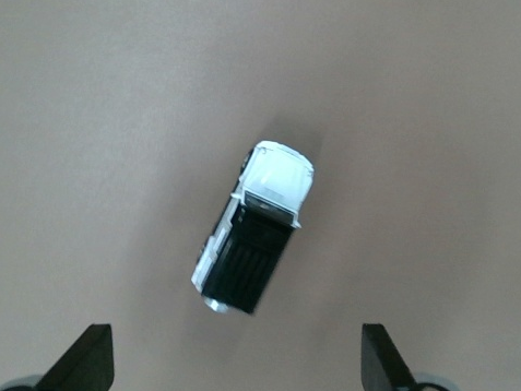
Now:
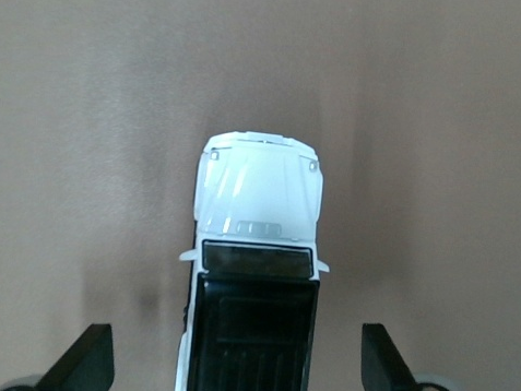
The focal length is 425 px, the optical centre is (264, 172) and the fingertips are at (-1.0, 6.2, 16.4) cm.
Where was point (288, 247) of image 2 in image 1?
[284, 209]
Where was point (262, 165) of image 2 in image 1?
[285, 165]
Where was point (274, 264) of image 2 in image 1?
[276, 214]
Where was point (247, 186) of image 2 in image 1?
[274, 173]
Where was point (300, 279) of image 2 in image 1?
[286, 224]
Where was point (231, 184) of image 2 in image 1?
[267, 169]
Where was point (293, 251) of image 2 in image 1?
[286, 211]
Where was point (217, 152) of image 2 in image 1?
[265, 150]
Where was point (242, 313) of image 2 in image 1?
[255, 230]
